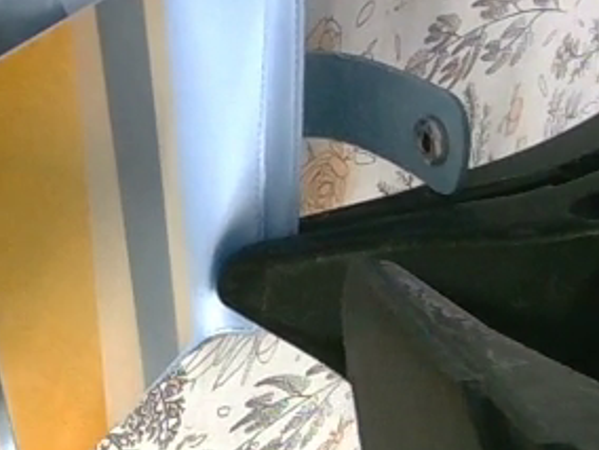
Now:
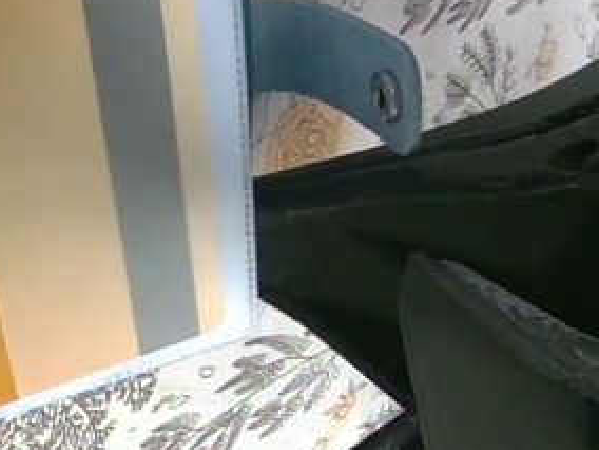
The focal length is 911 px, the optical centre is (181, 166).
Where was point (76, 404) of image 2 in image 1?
[113, 445]
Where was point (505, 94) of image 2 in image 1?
[481, 147]
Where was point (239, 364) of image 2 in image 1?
[250, 403]
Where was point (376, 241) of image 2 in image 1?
hidden
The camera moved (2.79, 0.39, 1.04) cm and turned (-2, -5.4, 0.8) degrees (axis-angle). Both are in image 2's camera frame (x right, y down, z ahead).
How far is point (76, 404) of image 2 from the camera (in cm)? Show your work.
Same point in image 1: (113, 445)
Lens distortion: small
Without the rotation = (113, 445) rotated by (2, 5.4, -0.8) degrees = (203, 410)
Parallax in x = 203 - 76 = 127 px
Pixels from centre = 203 - 181 = 22 px
Depth = (focal length * move right - pixels from centre * move ahead) / parallax = (911 * 2.79 - 22 * 1.04) / 127 = (2541.69 - 22.88) / 127 = 2518.81 / 127 = 19.8 cm
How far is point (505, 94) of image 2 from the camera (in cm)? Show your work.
Same point in image 1: (481, 147)
Lens distortion: small
Without the rotation = (481, 147) rotated by (2, 5.4, -0.8) degrees = (580, 109)
Parallax in x = 580 - 505 = 75 px
Pixels from centre = 580 - 181 = 399 px
Depth = (focal length * move right - pixels from centre * move ahead) / parallax = (911 * 2.79 - 399 * 1.04) / 75 = (2541.69 - 414.96) / 75 = 2126.73 / 75 = 28.4 cm
